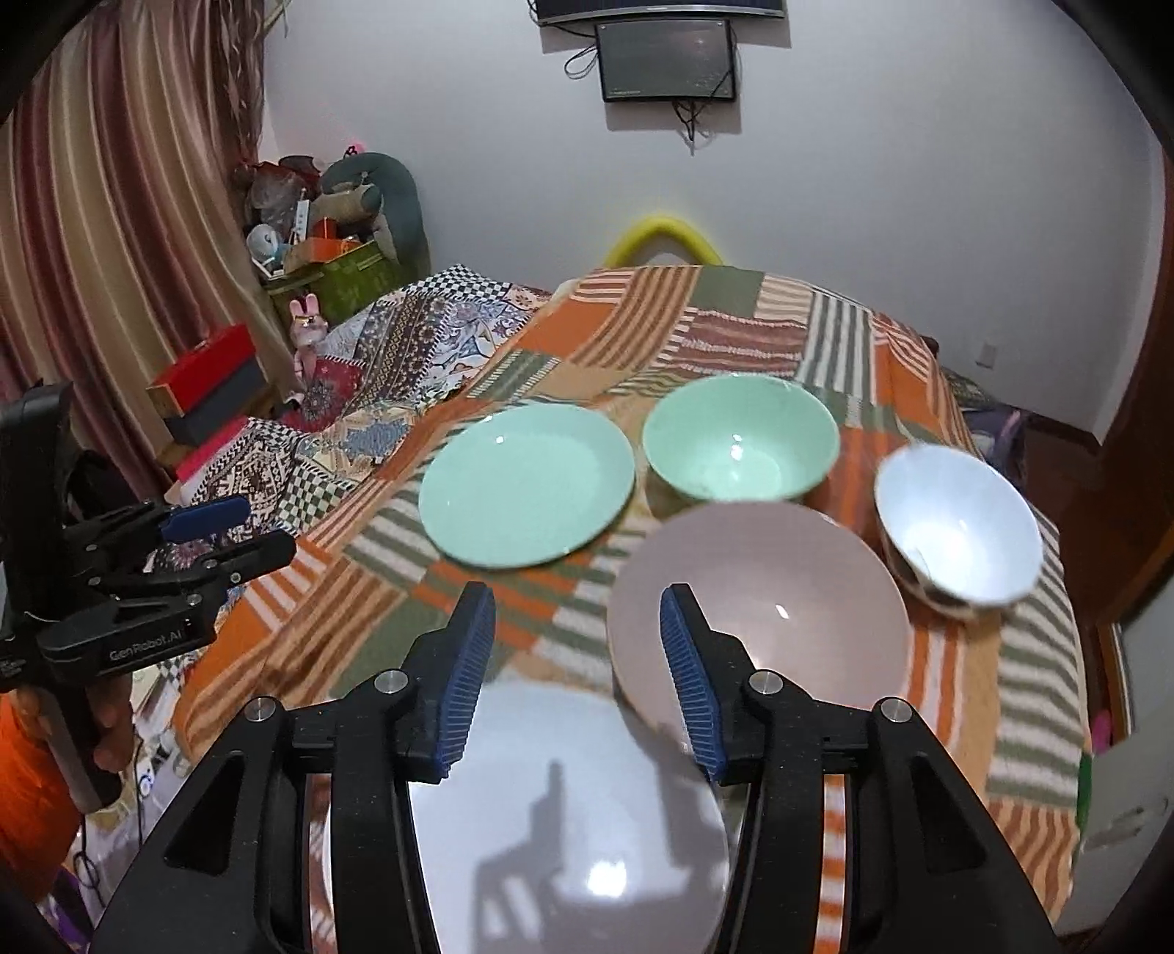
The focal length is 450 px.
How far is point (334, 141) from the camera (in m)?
1.270
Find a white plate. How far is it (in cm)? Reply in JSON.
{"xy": [558, 823], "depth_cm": 17.9}
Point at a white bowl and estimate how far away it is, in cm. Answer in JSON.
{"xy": [958, 523], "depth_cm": 25.7}
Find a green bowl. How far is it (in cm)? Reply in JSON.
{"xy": [742, 439], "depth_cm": 36.0}
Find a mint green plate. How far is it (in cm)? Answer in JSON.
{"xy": [527, 485], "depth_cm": 38.9}
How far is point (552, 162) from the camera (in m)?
1.222
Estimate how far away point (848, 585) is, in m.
0.216
